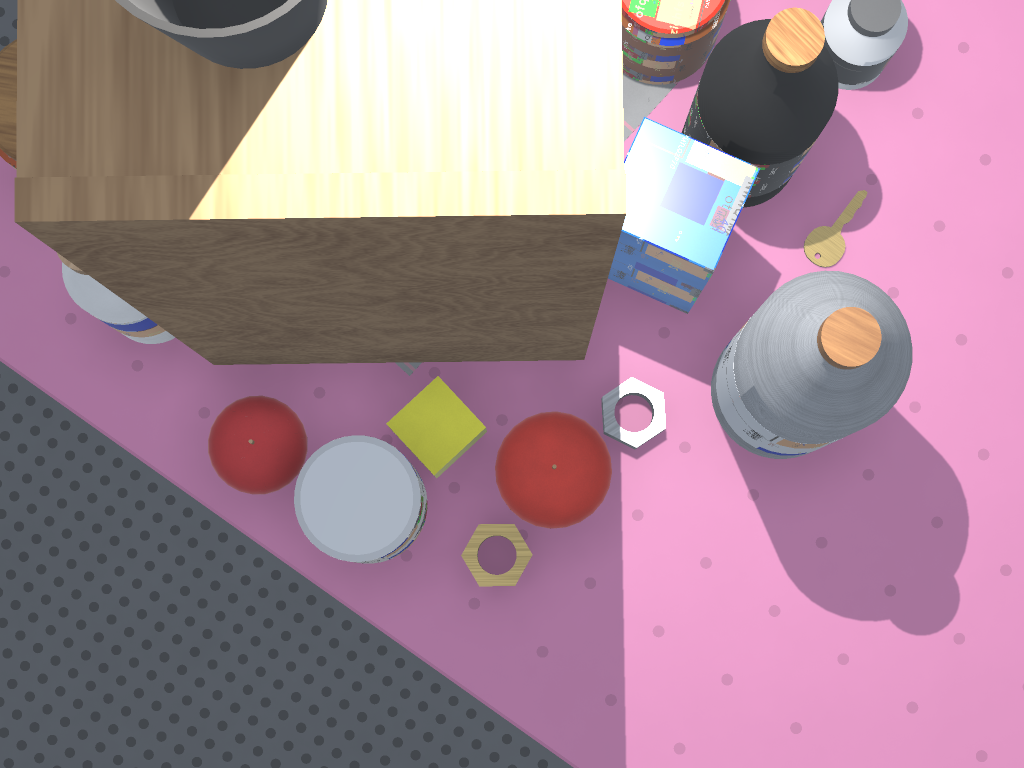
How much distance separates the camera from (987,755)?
1426 millimetres

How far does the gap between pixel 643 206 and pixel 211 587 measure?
106.6 cm

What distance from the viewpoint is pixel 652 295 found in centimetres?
143.9

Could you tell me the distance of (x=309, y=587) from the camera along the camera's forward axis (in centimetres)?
221.4

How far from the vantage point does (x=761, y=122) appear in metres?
1.25

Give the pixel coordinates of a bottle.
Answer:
(766, 97)

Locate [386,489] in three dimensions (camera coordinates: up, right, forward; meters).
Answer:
(-0.062, -0.073, 1.331)

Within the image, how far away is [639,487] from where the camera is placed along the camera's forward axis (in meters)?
1.44

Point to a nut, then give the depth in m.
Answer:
[480,538], 1.418 m

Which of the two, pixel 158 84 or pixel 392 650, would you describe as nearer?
pixel 158 84

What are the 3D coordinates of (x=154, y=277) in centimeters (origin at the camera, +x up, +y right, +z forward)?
(4.8, -16.2, 103.8)

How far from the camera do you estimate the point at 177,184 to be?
87.8 centimetres

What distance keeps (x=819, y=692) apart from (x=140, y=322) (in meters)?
0.48

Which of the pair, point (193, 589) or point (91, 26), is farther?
point (193, 589)

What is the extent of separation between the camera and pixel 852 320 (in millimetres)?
1137

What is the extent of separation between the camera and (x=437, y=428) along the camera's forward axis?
1.40 metres

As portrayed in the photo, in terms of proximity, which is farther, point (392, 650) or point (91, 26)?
point (392, 650)

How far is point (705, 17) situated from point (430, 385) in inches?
10.97

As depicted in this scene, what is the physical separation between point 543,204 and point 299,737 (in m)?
1.40
